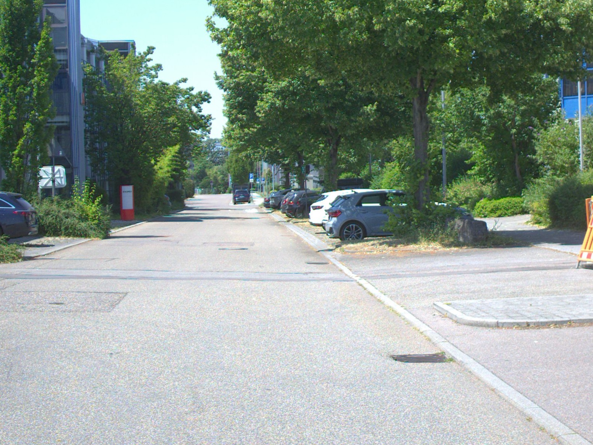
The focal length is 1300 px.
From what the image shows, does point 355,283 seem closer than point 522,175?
Yes

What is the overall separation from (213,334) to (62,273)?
11045mm

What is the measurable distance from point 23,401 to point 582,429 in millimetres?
4082

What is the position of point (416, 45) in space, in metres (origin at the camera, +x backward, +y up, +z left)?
(-27.87, 3.76, -2.56)

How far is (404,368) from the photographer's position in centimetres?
1141

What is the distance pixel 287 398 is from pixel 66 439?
2.20m

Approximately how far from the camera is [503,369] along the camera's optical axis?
11.1 meters

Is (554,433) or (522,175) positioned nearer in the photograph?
(554,433)

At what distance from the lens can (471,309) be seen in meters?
15.6

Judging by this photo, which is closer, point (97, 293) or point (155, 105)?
point (97, 293)

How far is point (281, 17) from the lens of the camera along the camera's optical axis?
29234 mm

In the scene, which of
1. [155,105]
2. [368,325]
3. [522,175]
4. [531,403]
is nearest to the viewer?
[531,403]

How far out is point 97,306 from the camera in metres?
17.5

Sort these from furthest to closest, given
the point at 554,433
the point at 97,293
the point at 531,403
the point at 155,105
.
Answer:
the point at 155,105, the point at 97,293, the point at 531,403, the point at 554,433

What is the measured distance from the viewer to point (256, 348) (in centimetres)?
1294

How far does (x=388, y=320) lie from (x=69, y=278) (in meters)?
8.84

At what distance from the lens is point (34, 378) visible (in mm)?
10831

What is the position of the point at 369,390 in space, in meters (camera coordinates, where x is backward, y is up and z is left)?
(-10.35, -1.32, -0.58)

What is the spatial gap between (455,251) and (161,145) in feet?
141

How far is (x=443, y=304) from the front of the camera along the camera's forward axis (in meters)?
17.2

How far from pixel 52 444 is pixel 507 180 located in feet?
152

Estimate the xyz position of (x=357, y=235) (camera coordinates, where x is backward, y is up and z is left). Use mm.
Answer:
(-34556, -336, -1621)

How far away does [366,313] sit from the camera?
16661mm
